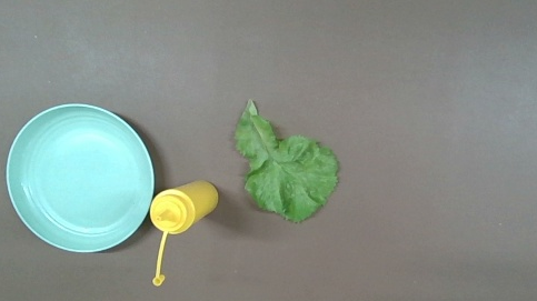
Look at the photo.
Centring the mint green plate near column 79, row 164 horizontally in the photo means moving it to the right.
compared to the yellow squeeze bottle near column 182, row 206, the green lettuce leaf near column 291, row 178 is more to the right in this shot.
